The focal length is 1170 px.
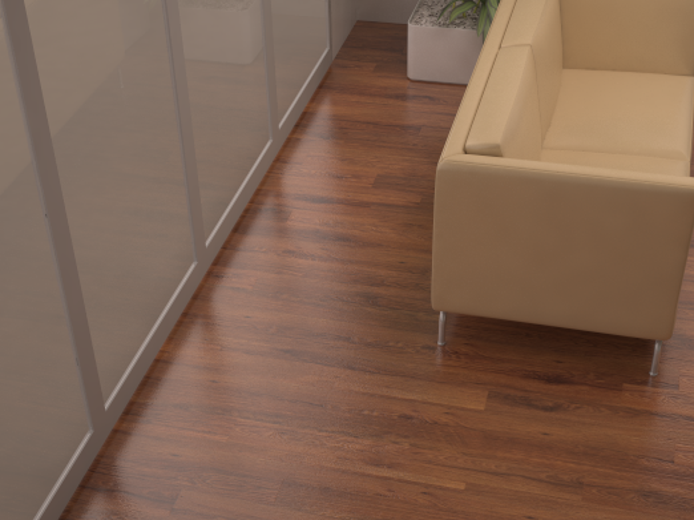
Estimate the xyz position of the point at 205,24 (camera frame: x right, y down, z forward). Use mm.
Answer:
(-539, -892, 4514)

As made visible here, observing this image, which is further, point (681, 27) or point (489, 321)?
point (681, 27)

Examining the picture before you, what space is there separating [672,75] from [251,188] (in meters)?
1.95

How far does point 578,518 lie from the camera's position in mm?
3720

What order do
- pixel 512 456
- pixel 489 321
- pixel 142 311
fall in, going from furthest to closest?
pixel 489 321 → pixel 142 311 → pixel 512 456

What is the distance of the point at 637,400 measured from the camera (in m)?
4.17

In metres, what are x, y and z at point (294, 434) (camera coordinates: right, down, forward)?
(-0.18, 0.61, 4.06)

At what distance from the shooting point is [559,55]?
5.10 m

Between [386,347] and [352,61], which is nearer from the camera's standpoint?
[386,347]

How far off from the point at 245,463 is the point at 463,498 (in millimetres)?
745

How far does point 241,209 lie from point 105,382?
55.7 inches

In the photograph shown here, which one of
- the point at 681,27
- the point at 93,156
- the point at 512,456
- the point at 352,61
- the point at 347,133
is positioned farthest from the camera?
the point at 352,61

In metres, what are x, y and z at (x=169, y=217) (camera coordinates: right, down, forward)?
(-0.66, -0.16, 4.39)

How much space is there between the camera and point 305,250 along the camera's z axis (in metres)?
4.99

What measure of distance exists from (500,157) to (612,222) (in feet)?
1.42

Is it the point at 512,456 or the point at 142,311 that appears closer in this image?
the point at 512,456

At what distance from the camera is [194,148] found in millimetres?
4559

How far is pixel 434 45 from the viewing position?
6133mm

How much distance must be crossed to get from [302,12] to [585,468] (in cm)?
285

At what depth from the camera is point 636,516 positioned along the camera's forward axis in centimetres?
372

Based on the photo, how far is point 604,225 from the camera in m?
3.98

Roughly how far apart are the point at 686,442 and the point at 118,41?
7.57ft

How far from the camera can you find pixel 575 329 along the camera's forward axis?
425 centimetres
